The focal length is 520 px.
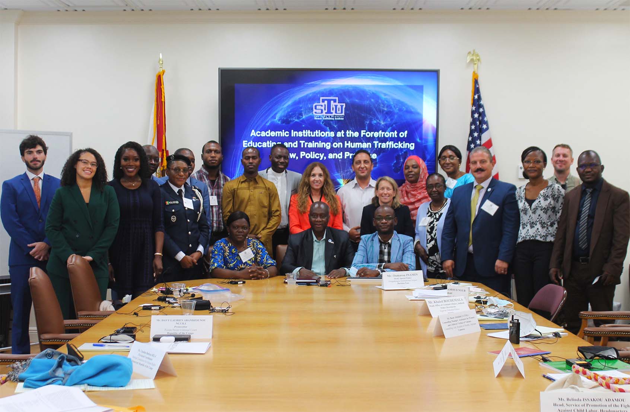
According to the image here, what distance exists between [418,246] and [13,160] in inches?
159

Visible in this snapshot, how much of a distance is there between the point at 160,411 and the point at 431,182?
3.77 meters

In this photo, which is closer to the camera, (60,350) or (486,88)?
(60,350)

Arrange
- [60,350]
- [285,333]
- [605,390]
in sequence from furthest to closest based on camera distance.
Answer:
[285,333] → [60,350] → [605,390]

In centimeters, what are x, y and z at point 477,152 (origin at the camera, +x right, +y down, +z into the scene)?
(148, -49, 474)

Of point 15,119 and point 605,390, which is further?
point 15,119

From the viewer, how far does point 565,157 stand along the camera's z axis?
518 cm

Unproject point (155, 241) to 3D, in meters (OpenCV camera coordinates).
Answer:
(-1.41, 0.31, 4.59)

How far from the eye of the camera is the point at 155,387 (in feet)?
5.82

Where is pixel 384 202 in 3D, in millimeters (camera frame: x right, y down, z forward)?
(664, -30, 5000)

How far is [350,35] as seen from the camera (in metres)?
6.39

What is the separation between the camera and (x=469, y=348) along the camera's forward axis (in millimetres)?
2270

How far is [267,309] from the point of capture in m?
3.11

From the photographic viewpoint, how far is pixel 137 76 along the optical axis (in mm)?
6418

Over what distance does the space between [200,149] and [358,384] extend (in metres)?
5.07

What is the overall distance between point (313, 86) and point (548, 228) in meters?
3.16

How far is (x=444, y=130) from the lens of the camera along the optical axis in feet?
21.1

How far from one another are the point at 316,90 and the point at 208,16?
1.60 m

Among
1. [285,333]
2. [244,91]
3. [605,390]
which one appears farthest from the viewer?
[244,91]

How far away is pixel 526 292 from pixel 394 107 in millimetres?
2763

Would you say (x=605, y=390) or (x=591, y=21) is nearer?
(x=605, y=390)

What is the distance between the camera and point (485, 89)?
6.37m

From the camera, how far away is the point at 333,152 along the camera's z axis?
6293 mm
